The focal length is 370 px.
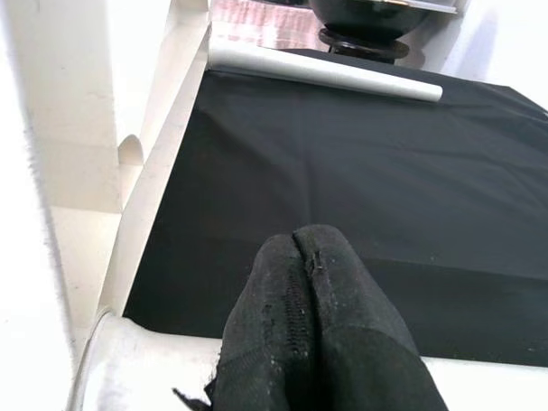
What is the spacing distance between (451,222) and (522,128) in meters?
0.35

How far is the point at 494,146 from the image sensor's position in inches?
19.29

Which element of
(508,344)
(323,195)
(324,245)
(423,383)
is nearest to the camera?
(423,383)

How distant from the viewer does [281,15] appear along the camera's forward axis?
4.071ft

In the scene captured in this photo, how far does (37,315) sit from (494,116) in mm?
674

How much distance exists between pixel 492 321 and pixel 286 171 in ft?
0.66

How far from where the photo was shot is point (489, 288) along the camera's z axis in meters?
0.26

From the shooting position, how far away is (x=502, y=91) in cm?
71.4

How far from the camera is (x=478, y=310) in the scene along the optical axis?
243 mm

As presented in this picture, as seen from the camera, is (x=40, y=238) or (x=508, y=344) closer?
(x=40, y=238)

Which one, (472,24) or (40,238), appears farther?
(472,24)

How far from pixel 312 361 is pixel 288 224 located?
22.5cm

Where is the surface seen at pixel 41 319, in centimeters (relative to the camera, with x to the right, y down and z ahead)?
(-5.2, 2.5, 8.1)

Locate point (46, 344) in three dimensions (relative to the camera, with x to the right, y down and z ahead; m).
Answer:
(-0.053, 0.032, 0.085)

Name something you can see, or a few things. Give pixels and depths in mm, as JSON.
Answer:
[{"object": "black round-based stand", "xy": [365, 49], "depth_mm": 1028}]

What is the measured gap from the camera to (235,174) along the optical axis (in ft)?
1.09

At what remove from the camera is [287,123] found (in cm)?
43.3

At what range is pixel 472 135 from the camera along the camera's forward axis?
512mm
